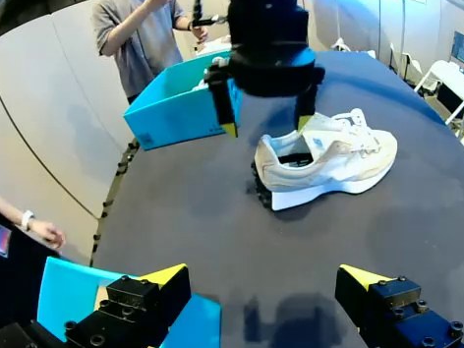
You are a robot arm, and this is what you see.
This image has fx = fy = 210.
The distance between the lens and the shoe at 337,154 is 29.5 cm.
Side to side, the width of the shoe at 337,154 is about 13.5 cm.
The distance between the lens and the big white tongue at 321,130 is 32.7 cm.
